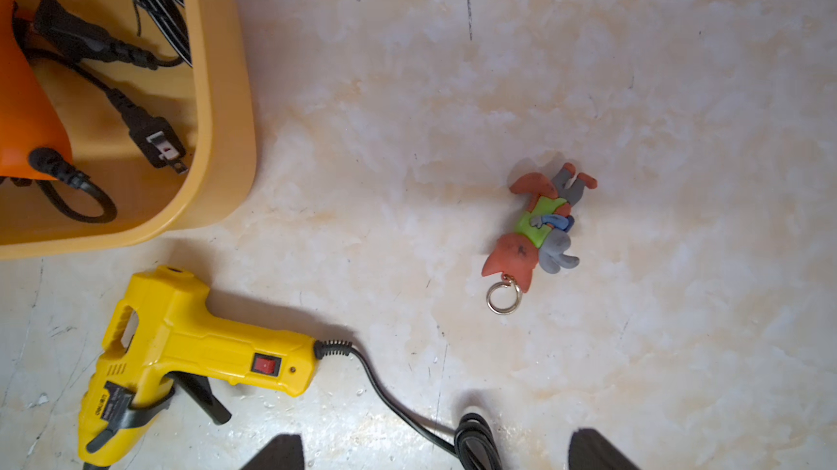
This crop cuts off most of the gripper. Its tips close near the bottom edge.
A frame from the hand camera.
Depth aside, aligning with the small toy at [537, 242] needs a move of 0.062 metres right and 0.017 metres up.
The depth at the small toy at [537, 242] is 0.193 metres.
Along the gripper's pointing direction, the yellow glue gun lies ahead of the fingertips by 0.086 metres.
